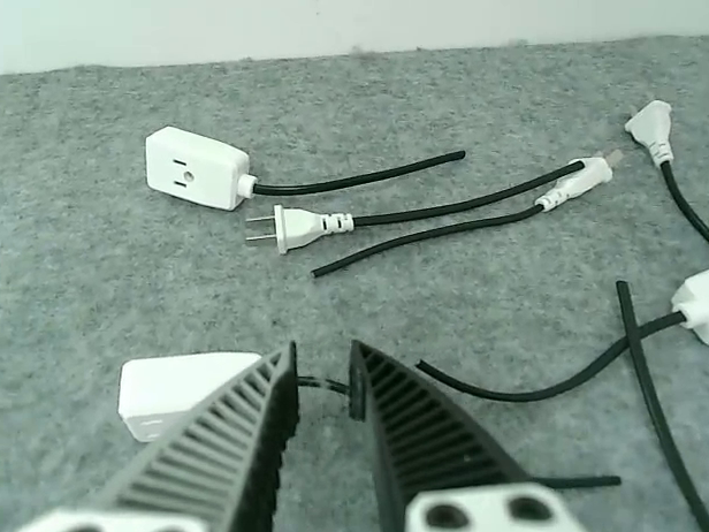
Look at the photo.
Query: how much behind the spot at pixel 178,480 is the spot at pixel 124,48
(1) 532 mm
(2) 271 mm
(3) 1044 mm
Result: 2
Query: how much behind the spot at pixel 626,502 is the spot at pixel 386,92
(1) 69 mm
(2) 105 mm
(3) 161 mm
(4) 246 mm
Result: 3
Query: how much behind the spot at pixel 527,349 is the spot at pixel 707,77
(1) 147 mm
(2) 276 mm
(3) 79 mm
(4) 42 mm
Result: 1
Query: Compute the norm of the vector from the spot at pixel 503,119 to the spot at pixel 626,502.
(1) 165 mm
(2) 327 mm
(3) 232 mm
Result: 3
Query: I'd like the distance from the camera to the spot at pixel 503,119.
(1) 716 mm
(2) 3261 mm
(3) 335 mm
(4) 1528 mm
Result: 3
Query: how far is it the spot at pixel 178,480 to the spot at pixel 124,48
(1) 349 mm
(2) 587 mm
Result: 1
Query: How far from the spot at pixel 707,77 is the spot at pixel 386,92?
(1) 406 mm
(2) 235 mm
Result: 2
